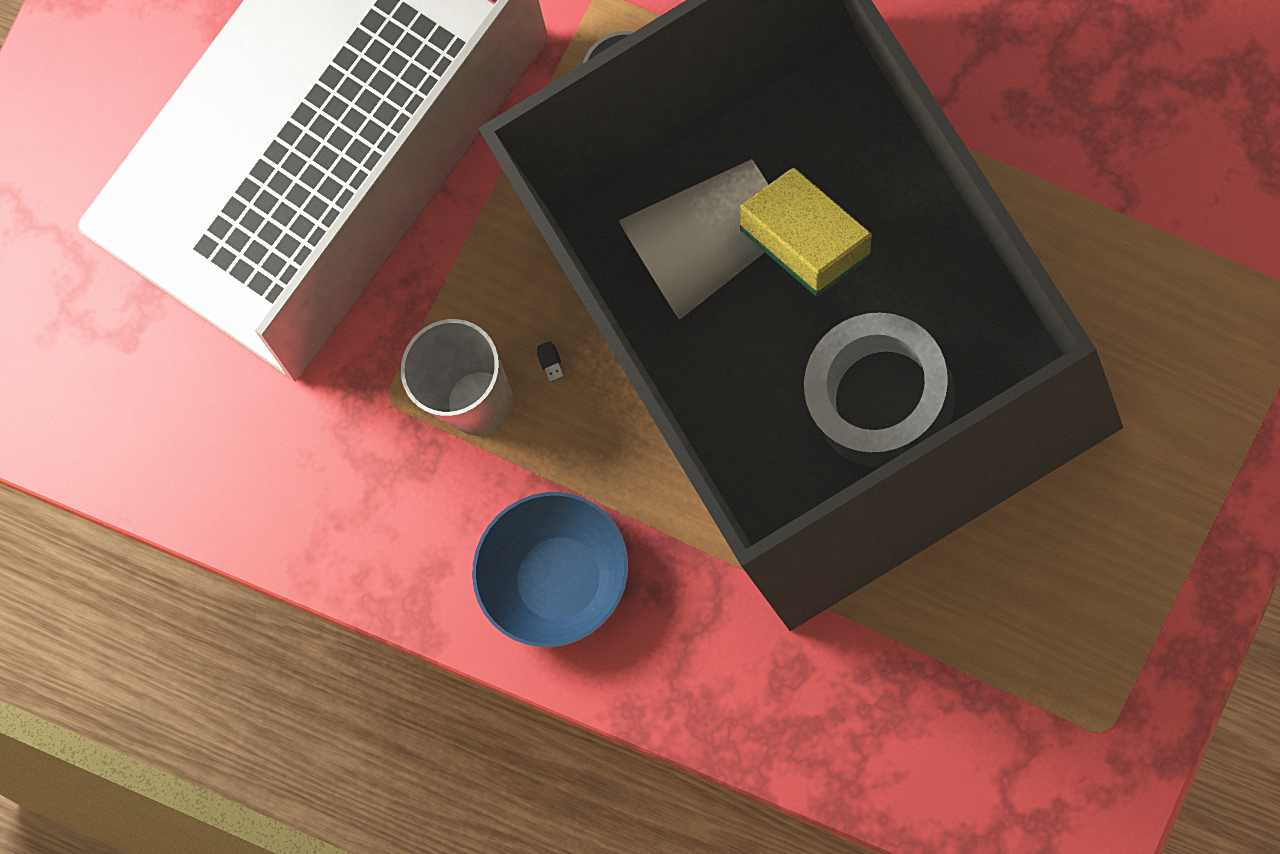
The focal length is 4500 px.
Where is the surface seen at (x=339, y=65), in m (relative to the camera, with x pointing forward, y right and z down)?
(3.645, -0.243, -0.293)

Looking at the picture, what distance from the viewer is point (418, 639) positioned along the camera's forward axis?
352.0cm

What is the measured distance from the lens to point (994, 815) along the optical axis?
3396 mm

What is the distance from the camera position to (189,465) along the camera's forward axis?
3594mm

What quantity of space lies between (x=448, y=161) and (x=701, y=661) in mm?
452

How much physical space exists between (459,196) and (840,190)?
1.015 feet

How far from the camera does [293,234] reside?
142.34 inches

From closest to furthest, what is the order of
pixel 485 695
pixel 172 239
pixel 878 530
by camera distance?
pixel 878 530
pixel 172 239
pixel 485 695

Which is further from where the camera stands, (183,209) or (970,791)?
(183,209)

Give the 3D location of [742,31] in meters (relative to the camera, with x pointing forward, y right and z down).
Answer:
(3.457, 0.079, -0.304)

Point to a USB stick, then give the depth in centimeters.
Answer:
[550, 361], 354.8 centimeters

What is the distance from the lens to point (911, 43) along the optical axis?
11.710 feet

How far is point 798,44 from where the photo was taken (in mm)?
3535

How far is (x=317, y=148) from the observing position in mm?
3631

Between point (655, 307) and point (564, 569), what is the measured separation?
221mm

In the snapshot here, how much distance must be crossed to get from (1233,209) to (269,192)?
77.2 cm

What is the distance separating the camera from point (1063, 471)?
3.45m

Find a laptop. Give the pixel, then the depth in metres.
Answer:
(305,154), 3.630 metres

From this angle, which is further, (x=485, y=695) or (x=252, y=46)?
(x=485, y=695)
